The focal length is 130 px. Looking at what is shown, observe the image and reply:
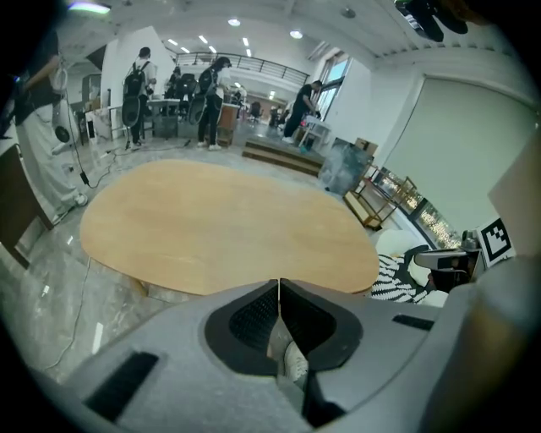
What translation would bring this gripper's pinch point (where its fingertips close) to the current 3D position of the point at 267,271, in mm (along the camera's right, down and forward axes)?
(-24, 52, 126)

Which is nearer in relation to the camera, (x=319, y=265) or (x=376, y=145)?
(x=319, y=265)

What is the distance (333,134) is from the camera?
2.69 meters

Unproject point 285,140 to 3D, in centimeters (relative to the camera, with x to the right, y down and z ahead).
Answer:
(23.3, -184.1, 283.9)

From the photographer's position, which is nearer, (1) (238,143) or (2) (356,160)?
(2) (356,160)

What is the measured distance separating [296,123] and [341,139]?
140.6 centimetres

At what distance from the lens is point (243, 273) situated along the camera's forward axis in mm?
218

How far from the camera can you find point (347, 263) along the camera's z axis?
0.31 meters

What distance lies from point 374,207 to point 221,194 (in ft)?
6.56

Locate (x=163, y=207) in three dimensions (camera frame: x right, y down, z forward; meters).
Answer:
(-0.279, -0.023, 0.260)

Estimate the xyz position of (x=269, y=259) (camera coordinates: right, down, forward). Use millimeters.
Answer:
(-13, 88, 257)

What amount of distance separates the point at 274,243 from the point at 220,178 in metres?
0.31

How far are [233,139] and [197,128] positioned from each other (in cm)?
76.8

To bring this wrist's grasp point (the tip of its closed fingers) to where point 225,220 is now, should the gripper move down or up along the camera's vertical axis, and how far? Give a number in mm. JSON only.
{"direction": "up", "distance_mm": 45}

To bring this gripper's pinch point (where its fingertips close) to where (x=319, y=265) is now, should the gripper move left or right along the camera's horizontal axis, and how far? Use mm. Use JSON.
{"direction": "right", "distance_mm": 96}

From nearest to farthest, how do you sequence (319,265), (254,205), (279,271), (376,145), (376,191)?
1. (279,271)
2. (319,265)
3. (254,205)
4. (376,191)
5. (376,145)

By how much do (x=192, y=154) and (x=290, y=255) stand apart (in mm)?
2004

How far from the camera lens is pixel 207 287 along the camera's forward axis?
179 millimetres

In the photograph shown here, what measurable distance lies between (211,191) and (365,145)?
2357mm

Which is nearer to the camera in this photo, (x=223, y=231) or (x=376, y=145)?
(x=223, y=231)

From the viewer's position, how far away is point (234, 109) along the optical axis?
167.7 centimetres

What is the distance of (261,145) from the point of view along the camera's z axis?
2.11m

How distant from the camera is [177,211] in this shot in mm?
268

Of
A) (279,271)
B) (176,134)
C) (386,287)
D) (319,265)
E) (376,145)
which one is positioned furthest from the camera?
(176,134)

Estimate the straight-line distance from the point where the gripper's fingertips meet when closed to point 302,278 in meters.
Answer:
0.16

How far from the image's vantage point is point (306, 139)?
3403 millimetres

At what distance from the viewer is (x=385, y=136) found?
1.40 meters
